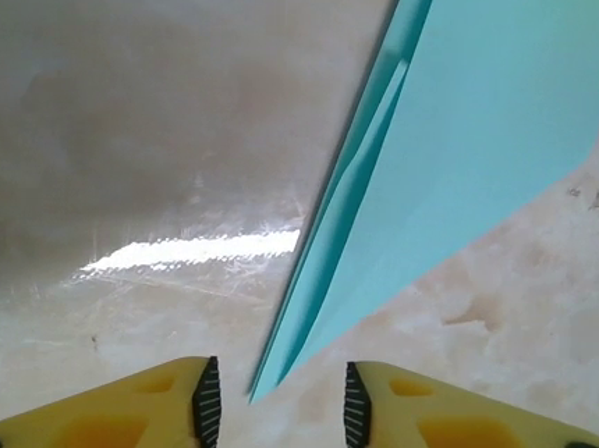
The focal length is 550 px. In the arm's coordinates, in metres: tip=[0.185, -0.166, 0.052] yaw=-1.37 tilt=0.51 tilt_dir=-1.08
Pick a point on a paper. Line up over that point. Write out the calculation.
Paper: pixel (516, 21)
Spot straight below the gripper: (199, 281)
Offset right in the picture ≈ 0.091 m
Offset up in the picture ≈ 0.058 m
Picture right, in the arm's axes = (cos(yaw), sin(yaw)) = (cos(-1.37), sin(-1.37)) = (0.199, -0.980)
Picture up, in the arm's axes = (-sin(yaw), cos(yaw)) = (0.980, 0.199)
Move = offset right * picture right + offset up * picture up = 0.091 * (0.199, -0.980) + 0.058 * (0.980, 0.199) = (0.075, -0.078) m
New position = tip + move = (0.185, -0.166) + (0.075, -0.078) = (0.260, -0.244) m
Length of the move = sqrt(0.075^2 + (-0.078)^2) = 0.108 m
Lined up already (within 0.02 m)? 0.108 >= 0.02, so no
